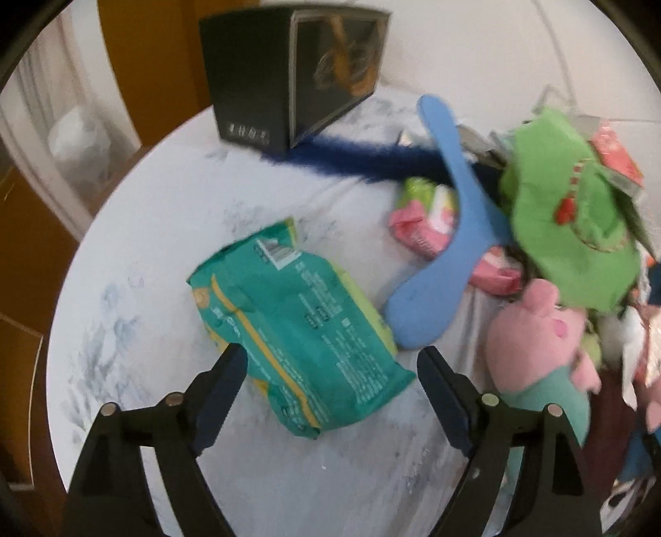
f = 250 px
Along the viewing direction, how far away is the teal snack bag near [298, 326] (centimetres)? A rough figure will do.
15 cm.

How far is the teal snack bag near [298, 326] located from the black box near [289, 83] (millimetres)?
215 mm.

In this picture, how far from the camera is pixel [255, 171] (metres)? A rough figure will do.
0.26 m.

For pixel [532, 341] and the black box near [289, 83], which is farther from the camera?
The black box near [289, 83].

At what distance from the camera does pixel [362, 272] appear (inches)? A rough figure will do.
9 in.

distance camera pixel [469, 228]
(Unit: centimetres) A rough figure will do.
20 cm.

